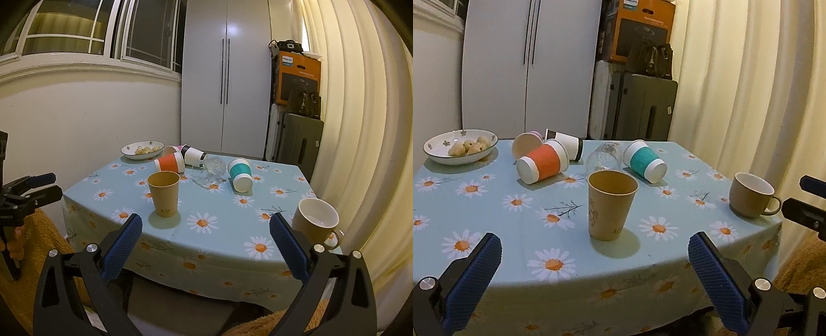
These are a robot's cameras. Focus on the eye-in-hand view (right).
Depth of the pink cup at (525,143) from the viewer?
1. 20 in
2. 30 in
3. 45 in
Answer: 1.
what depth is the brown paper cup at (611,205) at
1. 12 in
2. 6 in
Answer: 1.
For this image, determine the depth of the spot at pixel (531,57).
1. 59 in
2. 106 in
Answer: 1.
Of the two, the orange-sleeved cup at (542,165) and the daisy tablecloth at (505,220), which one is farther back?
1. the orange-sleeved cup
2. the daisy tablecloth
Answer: 1.
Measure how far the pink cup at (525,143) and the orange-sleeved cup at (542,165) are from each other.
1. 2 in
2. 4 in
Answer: 2.
